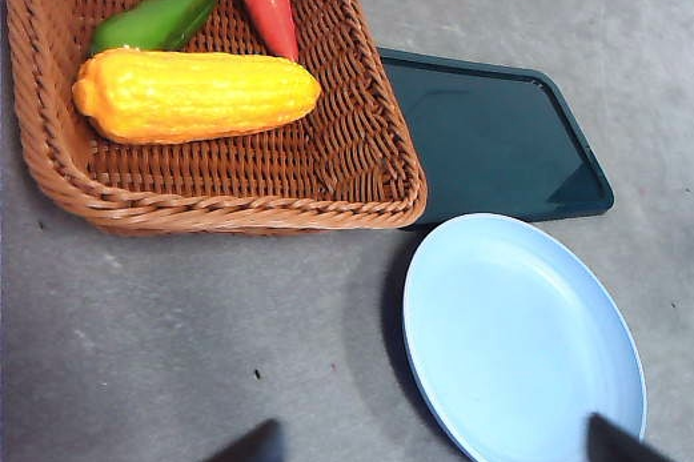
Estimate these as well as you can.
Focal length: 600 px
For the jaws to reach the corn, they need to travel 122 millimeters to the left, 54 millimeters up and 217 millimeters forward.
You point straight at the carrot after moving 110 millimeters to the left and 104 millimeters up.
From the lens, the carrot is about 393 millimeters away.
